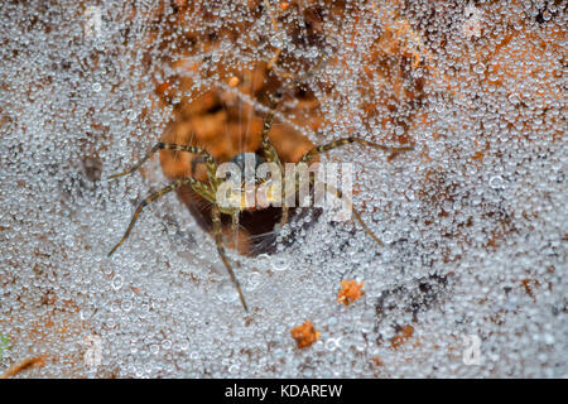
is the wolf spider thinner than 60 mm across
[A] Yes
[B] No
[A] Yes
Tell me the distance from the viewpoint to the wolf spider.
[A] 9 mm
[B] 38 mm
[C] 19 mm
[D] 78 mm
[D] 78 mm
